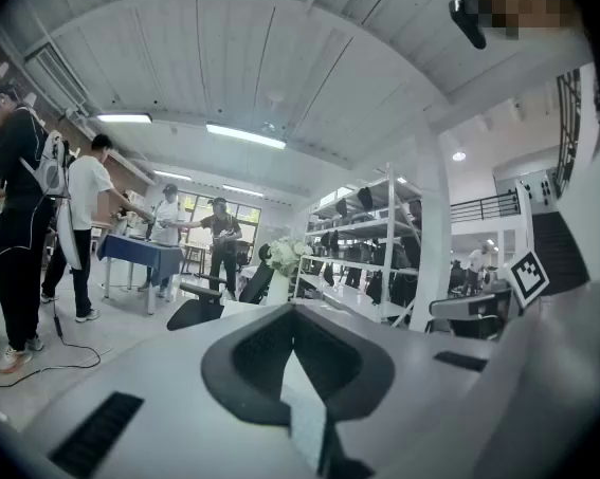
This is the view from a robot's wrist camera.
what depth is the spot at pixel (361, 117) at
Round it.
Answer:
6 ft
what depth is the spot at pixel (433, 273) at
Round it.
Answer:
4 ft
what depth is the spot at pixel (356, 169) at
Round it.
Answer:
9 ft
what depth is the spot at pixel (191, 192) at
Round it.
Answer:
14 ft
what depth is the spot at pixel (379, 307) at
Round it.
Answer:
4 ft
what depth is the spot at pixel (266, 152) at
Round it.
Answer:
9 ft
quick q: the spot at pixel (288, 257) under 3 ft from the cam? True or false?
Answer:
true
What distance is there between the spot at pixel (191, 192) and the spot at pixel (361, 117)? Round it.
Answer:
16 ft
